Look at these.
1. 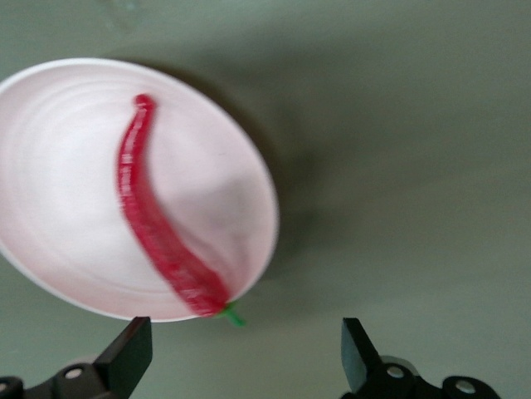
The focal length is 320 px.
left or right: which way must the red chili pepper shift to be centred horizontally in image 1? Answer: right
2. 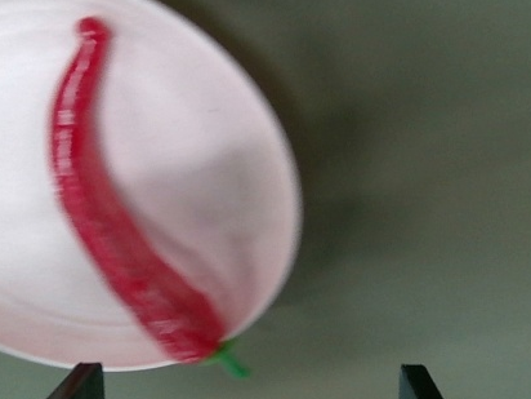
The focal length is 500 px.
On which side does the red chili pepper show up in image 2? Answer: left
